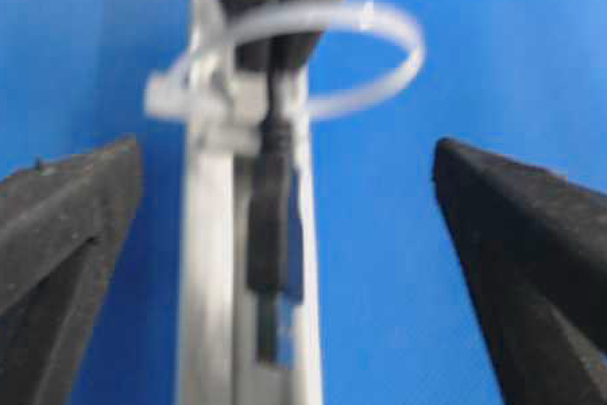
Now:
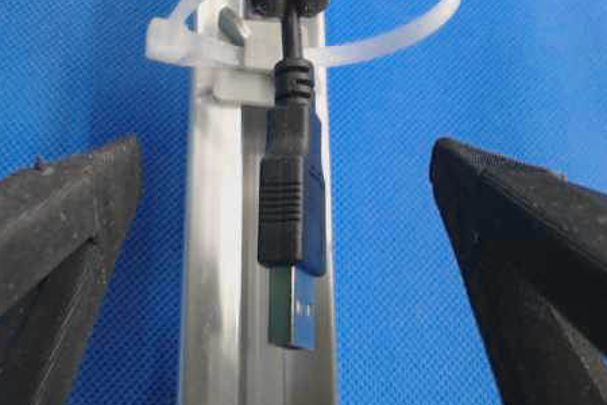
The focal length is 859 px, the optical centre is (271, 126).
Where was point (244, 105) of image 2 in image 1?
[234, 154]
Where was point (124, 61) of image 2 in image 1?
[125, 112]
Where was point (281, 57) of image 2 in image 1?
[265, 114]
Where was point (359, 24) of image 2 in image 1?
[339, 78]
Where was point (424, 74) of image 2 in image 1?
[399, 123]
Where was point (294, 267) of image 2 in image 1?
[278, 295]
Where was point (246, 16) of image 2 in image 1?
[234, 78]
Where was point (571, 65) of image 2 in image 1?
[535, 112]
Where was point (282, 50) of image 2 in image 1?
[266, 108]
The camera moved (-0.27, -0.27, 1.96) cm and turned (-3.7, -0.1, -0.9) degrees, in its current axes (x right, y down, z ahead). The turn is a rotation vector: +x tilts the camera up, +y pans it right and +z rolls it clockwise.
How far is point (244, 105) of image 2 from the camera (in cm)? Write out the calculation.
Match in image 1: (234, 154)
Lens distortion: small
With the camera's turn undone = (234, 154) rotated by (3.7, 0.1, 0.9) degrees = (236, 98)
Disparity in x = 236 - 244 = -8 px, too small to triangulate
Depth ≈ 18.0 cm
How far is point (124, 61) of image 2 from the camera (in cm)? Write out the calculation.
Match in image 1: (125, 112)
Lens distortion: small
With the camera's turn undone = (125, 112) rotated by (3.7, 0.1, 0.9) degrees = (127, 54)
Disparity in y = 54 - 61 = -7 px, too small to triangulate
Depth ≈ 21.1 cm
